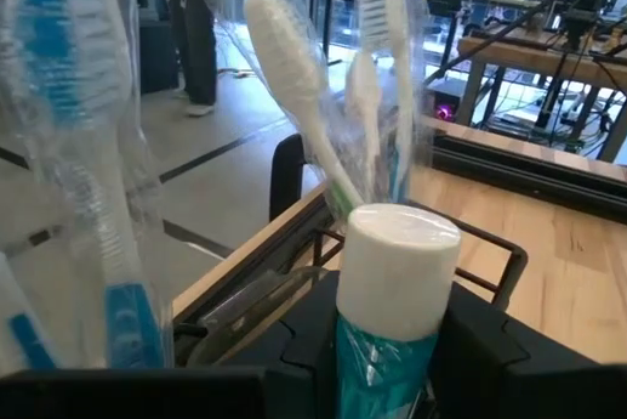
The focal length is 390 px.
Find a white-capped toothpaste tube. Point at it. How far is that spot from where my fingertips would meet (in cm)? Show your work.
Where the fingertips would meet: pixel (383, 280), depth ≈ 11.0 cm
White-capped toothpaste tube: pixel (402, 243), depth ≈ 7.1 cm
Ahead = object depth - fingertip depth = 7.1 - 11.0 = -3.9 cm
Right of the fingertips ≈ 0.0 cm
Down from the fingertips ≈ -1.3 cm
Straight-line distance = sqrt(ahead^2 + right^2 + down^2) = sqrt((-3.9)^2 + 0.0^2 + (-1.3)^2) = 4.1 cm
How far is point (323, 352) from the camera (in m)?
0.064
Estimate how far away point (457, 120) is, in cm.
171.4
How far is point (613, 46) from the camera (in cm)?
156.8
